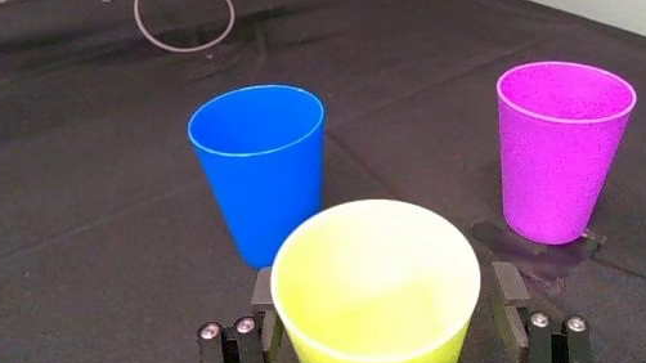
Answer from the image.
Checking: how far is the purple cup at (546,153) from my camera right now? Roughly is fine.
23 cm

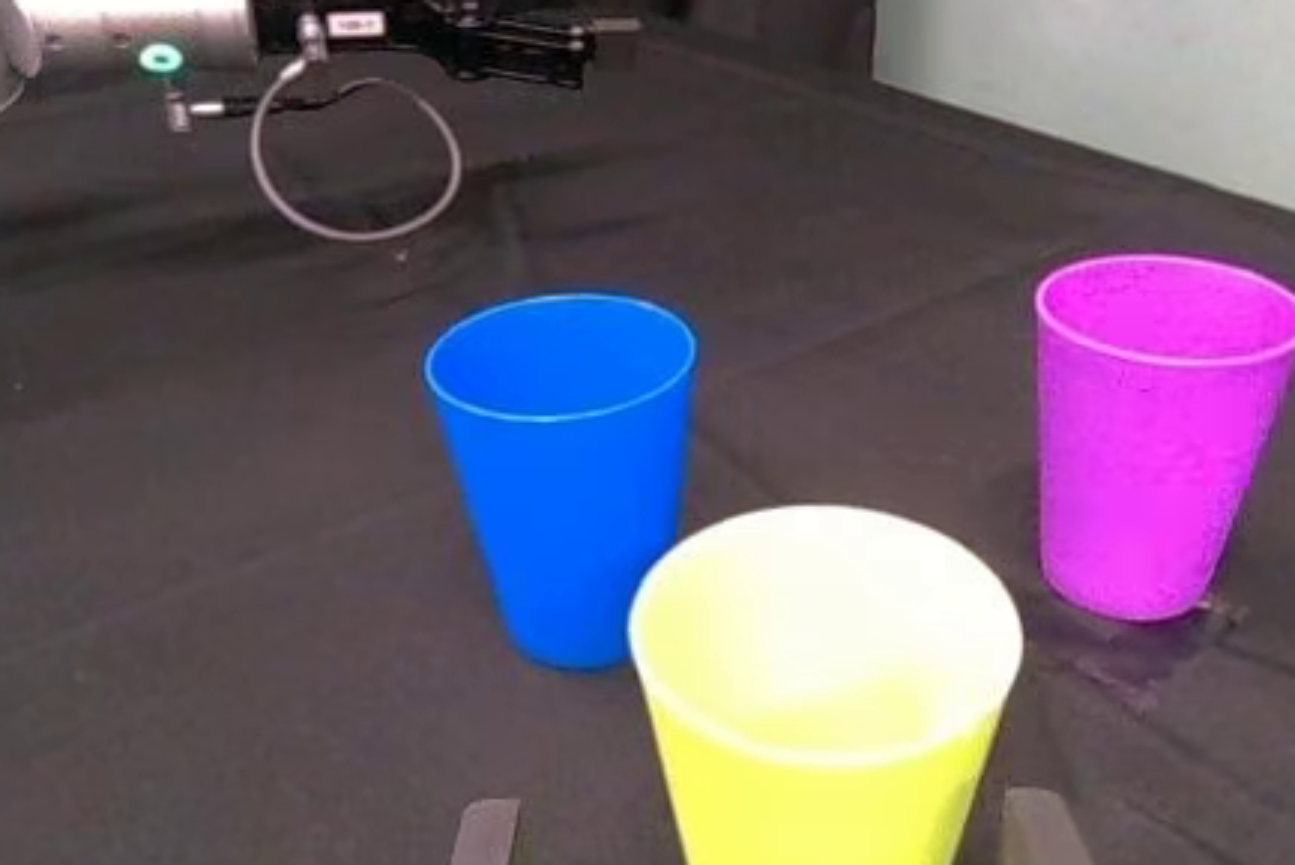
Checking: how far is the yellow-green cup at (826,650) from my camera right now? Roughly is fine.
23 cm

